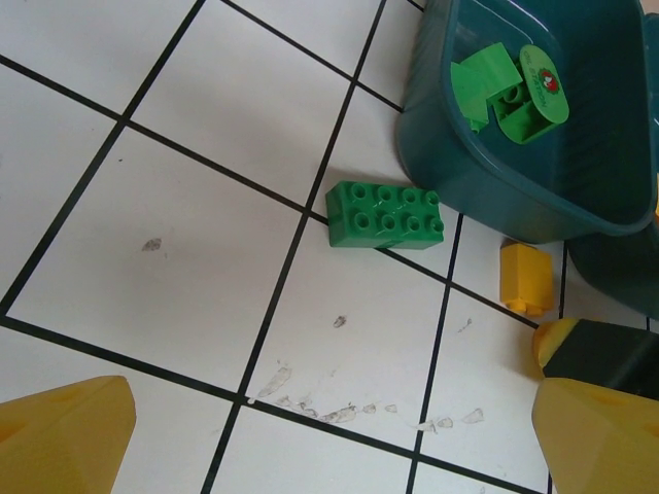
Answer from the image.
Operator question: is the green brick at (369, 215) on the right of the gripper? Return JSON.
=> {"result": true}
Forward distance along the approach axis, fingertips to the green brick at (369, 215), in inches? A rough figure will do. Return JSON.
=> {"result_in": 5}
